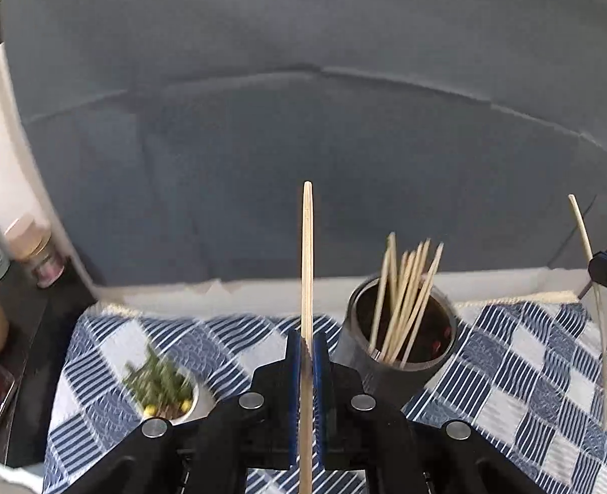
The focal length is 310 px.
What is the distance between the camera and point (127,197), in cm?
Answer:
Close to 34.7 centimetres.
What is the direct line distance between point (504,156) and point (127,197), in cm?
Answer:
Approximately 49.8 centimetres.
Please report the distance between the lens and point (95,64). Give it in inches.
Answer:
It's about 9.0 inches away.
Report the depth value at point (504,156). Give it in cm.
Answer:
The depth is 34.4 centimetres.
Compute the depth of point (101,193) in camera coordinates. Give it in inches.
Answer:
Depth: 13.2 inches.
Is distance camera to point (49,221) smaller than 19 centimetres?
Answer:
no
